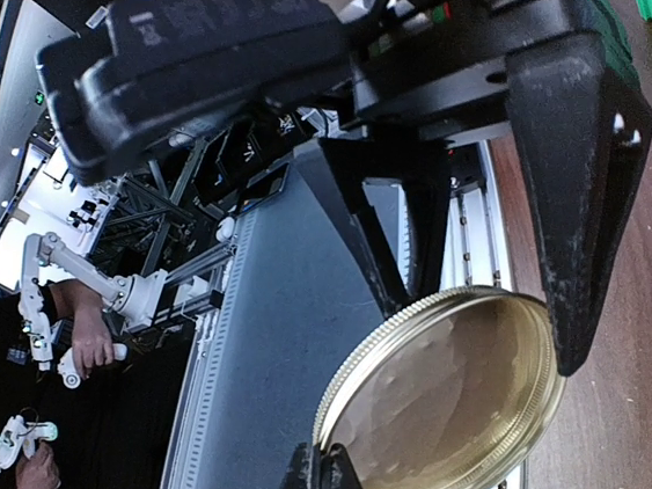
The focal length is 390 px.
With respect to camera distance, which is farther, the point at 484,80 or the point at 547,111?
the point at 484,80

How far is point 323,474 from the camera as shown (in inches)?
2.97

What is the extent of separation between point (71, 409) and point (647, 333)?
1067 mm

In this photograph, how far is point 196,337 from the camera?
707mm

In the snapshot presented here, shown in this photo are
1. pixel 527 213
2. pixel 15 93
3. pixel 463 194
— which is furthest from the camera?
pixel 15 93

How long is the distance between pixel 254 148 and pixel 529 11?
80.1cm

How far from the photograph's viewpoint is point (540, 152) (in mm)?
72

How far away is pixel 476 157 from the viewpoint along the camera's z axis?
42.1 cm

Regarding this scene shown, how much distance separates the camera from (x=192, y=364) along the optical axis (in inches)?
26.15

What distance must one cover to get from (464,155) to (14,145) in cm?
396.9

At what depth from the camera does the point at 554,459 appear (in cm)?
22.8

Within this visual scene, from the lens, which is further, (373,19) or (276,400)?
(276,400)

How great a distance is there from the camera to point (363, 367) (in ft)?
0.282

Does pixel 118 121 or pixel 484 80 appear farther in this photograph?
pixel 484 80

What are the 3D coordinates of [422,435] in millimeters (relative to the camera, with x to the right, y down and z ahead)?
(30, 58, 108)

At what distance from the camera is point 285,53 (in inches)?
2.45

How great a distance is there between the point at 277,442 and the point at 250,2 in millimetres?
467

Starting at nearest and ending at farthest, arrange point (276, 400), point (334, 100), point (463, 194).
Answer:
point (334, 100) < point (463, 194) < point (276, 400)

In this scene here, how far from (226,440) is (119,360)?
23.11 inches

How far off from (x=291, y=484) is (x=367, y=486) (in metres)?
0.045

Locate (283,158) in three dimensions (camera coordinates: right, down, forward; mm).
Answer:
(-89, -180, 804)

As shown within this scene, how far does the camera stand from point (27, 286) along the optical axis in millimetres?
632

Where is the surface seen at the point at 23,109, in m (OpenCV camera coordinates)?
(-2.727, -1.237, 2.678)
